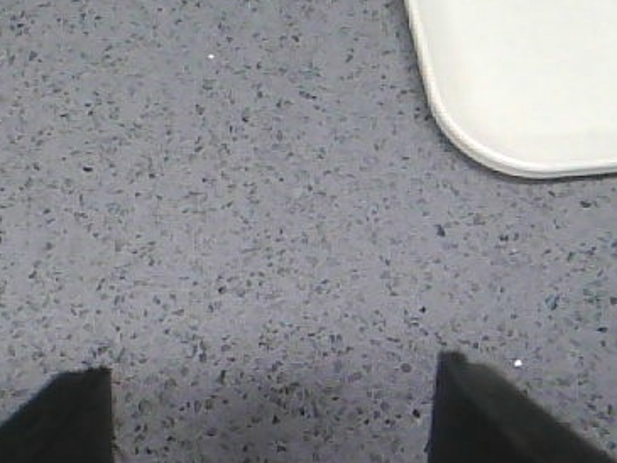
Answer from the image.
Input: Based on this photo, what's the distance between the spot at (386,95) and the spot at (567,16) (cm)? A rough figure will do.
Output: 8 cm
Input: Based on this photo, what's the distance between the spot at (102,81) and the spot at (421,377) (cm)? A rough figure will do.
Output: 14 cm
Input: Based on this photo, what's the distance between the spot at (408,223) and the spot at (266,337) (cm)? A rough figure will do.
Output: 6 cm
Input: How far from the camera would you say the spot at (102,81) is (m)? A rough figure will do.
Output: 0.27 m
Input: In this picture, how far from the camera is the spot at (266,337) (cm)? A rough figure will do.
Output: 24 cm
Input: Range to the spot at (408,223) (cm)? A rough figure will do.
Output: 26 cm
